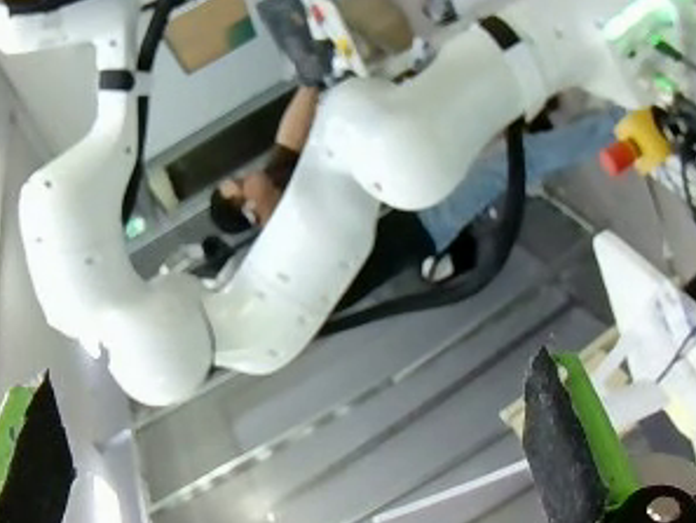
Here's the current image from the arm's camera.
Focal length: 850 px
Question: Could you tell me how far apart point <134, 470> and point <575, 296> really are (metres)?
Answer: 2.31 m

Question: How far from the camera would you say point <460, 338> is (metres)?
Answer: 4.25 m

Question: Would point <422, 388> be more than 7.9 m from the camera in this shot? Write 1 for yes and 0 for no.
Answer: 0

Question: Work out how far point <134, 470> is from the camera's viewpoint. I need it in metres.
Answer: 4.01 m

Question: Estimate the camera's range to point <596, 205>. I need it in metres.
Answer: 3.88 m

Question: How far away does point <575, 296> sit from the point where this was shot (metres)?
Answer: 4.19 m

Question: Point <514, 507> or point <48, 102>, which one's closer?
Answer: Point <514, 507>

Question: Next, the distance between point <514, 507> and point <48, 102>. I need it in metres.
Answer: 4.36 m

